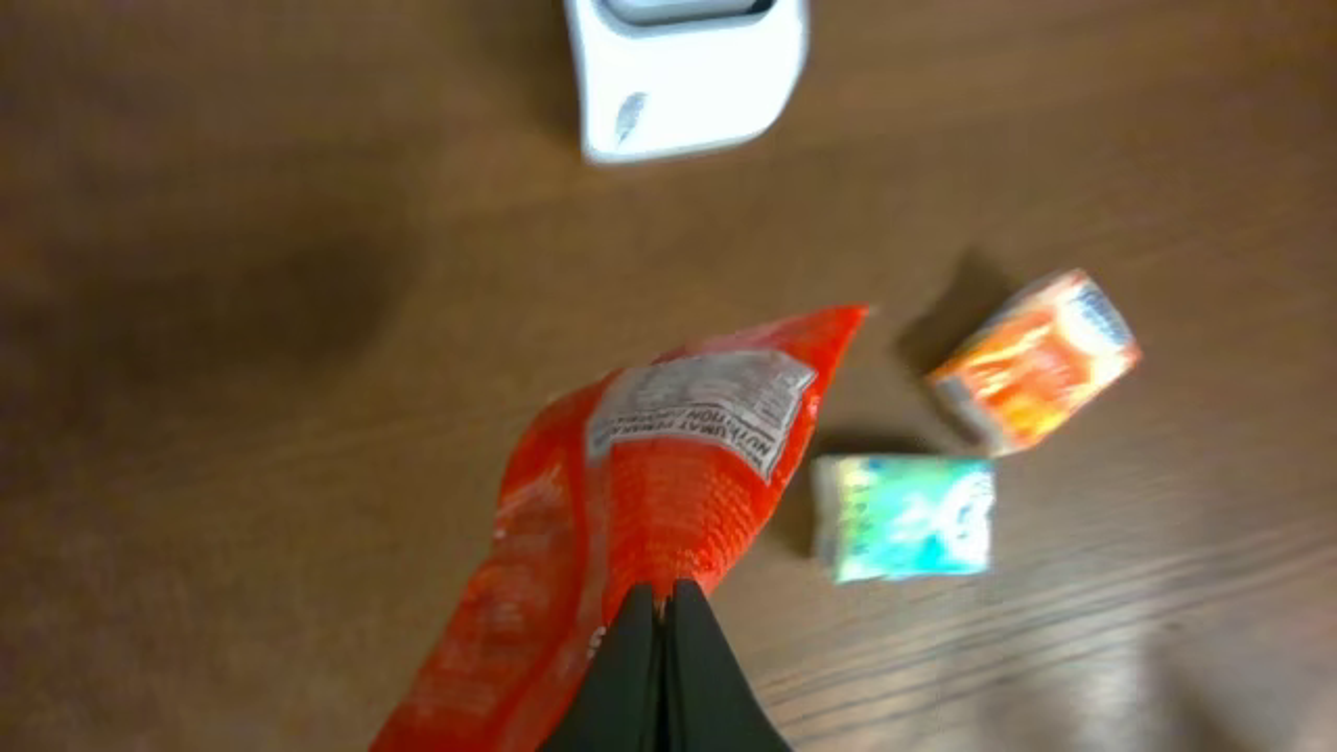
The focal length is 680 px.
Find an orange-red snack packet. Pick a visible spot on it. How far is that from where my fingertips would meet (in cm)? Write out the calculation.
Where the fingertips would meet: pixel (664, 617), depth ≈ 9.5 cm
Orange-red snack packet: pixel (1051, 351), depth ≈ 30.7 cm
Forward = object depth - fingertip depth = 30.7 - 9.5 = 21.2 cm
Right of the fingertips ≈ 17.4 cm
Down from the fingertips ≈ -4.5 cm
Straight-line distance = √(forward² + right² + down²) = √(21.2² + 17.4² + (-4.5)²) = 27.8 cm
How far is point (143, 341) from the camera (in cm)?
27.4
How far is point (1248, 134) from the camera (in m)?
0.38
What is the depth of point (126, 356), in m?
0.27
